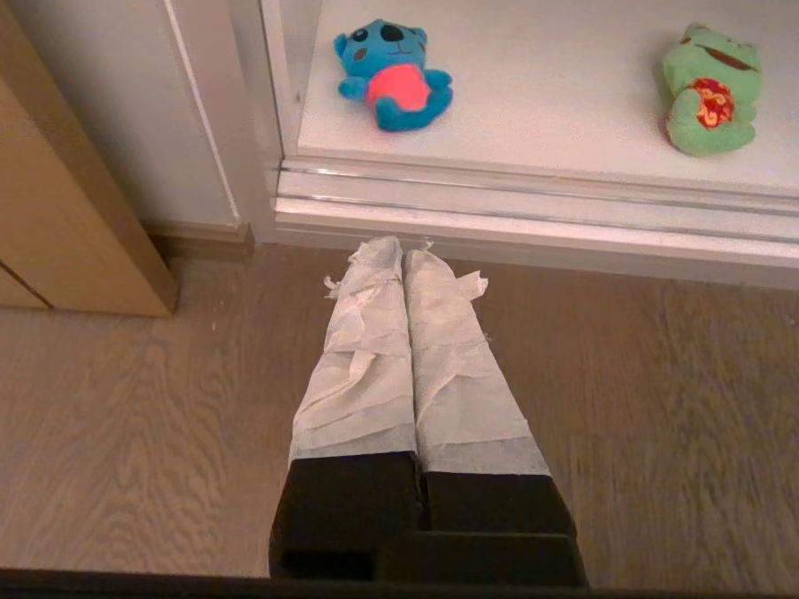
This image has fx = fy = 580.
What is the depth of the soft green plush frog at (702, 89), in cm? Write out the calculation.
Real size ≈ 11.2 cm
Endpoints: (671, 91), (760, 86)
Apparent size = √((760 − 671)² + (91 − 86)²) = 89 px
Depth = focal length × real size ÷ apparent size = 580 × 11.2 ÷ 89 = 73.0 cm
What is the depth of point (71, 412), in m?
0.73
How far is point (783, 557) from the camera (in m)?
0.66
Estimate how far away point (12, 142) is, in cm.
44.4
